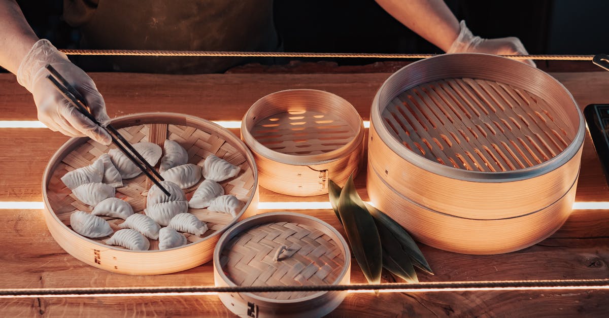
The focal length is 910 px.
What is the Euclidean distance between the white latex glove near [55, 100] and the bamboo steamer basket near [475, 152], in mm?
The distance is about 579 millimeters.
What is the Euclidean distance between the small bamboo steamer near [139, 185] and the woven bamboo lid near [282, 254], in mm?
The distance is about 251 millimeters.
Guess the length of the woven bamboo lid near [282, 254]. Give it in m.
0.172 meters or so.
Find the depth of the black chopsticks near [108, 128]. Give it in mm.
Close to 1248 millimeters.
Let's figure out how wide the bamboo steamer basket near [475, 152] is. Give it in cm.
Looks like 28.2 centimeters.
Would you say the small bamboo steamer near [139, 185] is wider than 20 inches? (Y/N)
N
